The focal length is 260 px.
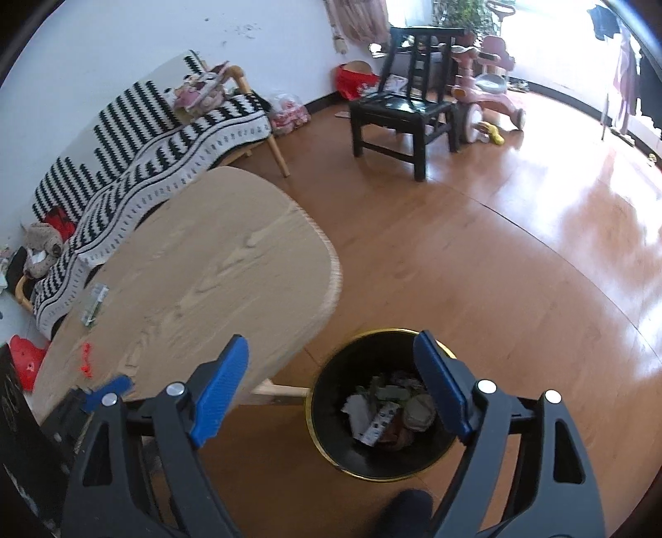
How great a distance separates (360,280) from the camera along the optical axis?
0.772m

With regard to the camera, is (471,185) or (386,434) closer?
(386,434)

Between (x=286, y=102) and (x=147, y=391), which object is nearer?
(x=147, y=391)

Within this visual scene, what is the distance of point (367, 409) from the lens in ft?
1.594

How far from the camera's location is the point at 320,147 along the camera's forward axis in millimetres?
1369

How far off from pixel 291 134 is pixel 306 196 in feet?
2.847

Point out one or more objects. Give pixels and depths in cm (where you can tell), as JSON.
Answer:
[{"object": "wooden floor", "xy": [497, 269], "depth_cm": 65.2}, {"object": "black-and-white striped blanket", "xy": [157, 137], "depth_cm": 103.5}, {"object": "wooden table", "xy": [199, 265], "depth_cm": 32.1}, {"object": "small red scrap", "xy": [86, 360]}, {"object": "green wrapper", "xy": [95, 304]}, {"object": "black chair", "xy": [410, 108], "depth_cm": 84.4}]

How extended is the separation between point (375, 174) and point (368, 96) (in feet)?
1.388

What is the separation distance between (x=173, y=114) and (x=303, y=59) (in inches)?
42.94

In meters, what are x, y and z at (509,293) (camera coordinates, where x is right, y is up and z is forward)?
(0.511, -0.063, 0.599)

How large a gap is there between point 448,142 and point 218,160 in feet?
3.668

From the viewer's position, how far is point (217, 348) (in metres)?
0.235

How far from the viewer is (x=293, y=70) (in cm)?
147.7

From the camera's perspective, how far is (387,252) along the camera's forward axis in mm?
804

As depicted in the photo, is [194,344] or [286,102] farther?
[286,102]

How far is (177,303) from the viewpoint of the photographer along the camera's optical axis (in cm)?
29.1

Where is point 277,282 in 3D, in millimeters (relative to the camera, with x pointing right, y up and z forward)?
(-57, -11, 264)

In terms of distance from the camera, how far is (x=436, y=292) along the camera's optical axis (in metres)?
0.676
